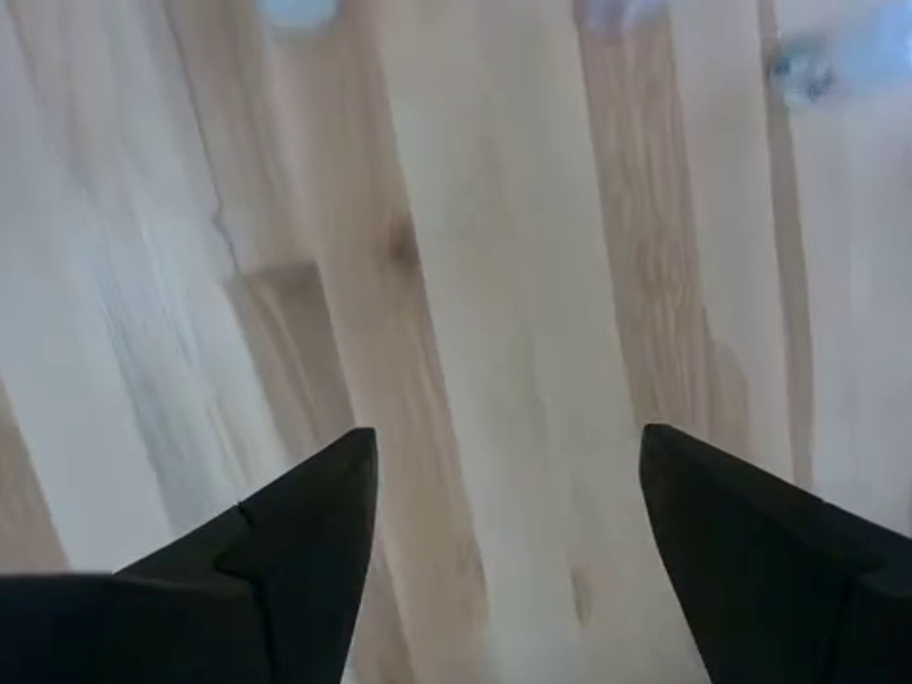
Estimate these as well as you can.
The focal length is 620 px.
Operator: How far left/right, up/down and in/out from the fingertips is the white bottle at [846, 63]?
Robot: Right 18.1 cm; up 8.5 cm; forward 23.1 cm.
